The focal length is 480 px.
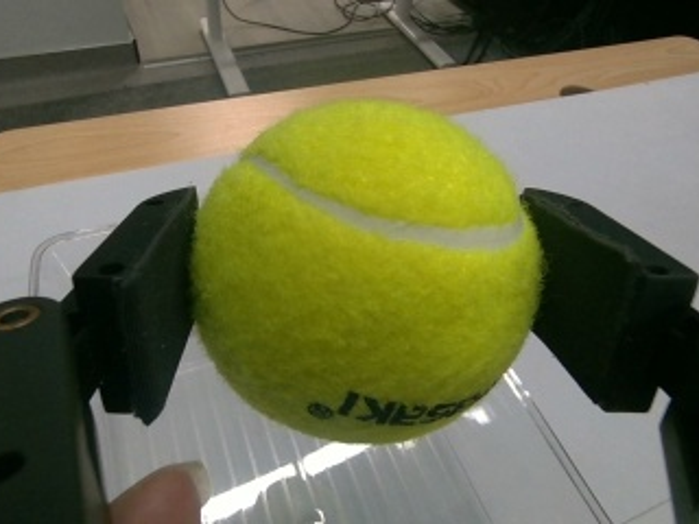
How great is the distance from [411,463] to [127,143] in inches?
12.49

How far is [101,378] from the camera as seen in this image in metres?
0.079

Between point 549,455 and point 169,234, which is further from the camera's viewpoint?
point 549,455

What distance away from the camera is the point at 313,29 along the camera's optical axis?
1.912 m

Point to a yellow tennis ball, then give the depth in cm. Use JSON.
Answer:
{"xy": [365, 269], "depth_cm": 7.7}

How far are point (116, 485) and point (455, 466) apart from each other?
0.151 meters

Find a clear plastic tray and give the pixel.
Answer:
(324, 463)

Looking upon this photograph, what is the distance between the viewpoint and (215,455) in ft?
0.689

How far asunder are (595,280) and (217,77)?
5.604 feet

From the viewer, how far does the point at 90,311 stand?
0.243 ft

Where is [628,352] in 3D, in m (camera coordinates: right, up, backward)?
(0.048, -0.016, -0.083)

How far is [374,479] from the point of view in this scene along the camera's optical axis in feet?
0.706

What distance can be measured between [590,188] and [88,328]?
378 mm

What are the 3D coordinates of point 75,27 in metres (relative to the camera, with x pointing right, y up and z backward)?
(-0.889, 0.761, -1.484)

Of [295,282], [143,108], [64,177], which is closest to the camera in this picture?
[295,282]

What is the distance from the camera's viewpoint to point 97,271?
74 millimetres

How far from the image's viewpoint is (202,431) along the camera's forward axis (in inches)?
8.49

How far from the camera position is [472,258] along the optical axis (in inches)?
3.18

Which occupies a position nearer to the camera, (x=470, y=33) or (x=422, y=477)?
(x=422, y=477)
